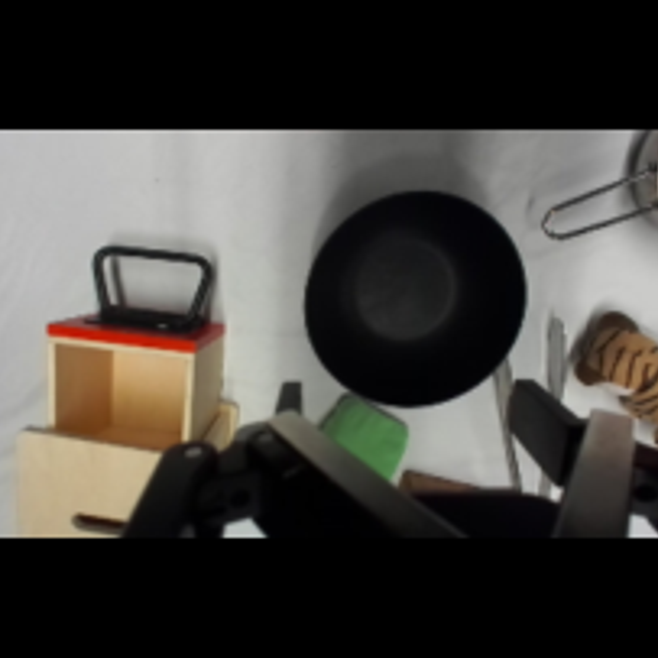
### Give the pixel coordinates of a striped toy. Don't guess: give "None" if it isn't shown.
(636, 364)

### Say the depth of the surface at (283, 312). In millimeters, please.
389 millimetres

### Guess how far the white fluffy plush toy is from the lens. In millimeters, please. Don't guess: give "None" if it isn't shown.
None

